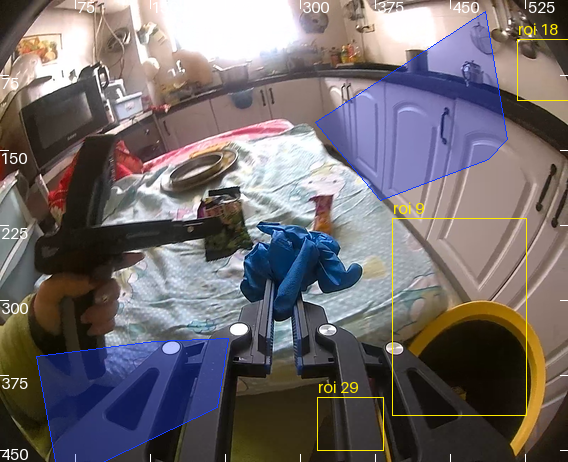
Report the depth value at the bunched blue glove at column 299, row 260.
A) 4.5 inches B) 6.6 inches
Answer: A)
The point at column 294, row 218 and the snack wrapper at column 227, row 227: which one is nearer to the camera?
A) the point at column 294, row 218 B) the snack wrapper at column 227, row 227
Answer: B)
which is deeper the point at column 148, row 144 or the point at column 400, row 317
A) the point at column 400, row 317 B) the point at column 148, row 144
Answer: B)
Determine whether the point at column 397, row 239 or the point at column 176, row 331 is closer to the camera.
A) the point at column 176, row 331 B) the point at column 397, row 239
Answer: A)
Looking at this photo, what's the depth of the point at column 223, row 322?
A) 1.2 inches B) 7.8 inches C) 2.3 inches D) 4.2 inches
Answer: B)
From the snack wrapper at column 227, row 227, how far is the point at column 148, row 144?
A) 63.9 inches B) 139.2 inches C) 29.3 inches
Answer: A)
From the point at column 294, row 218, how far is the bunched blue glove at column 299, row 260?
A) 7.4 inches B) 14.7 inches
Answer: A)
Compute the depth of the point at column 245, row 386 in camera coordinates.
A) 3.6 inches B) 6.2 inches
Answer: B)
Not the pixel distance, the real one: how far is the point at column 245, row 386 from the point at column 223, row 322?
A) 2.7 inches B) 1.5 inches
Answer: A)
